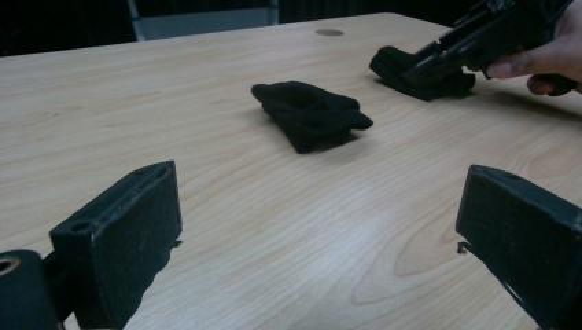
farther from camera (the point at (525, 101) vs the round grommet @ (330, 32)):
round grommet @ (330, 32)
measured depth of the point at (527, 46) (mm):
269
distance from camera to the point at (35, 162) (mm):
213
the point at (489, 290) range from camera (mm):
145
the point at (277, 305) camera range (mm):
136
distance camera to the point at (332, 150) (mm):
237
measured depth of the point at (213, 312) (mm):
133
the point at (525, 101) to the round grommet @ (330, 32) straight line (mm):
328
